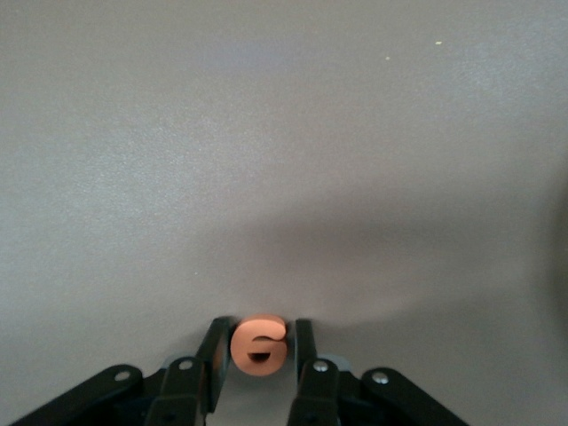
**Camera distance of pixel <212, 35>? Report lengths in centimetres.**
Approximately 15.4 centimetres.

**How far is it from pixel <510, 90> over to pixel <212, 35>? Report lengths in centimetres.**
13.6 centimetres

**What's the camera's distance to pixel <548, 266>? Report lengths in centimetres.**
15.5 centimetres or so.

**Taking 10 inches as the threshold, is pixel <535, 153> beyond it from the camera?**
no

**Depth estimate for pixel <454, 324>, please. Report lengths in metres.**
It's roughly 0.157 metres from the lens.

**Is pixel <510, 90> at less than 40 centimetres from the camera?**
yes

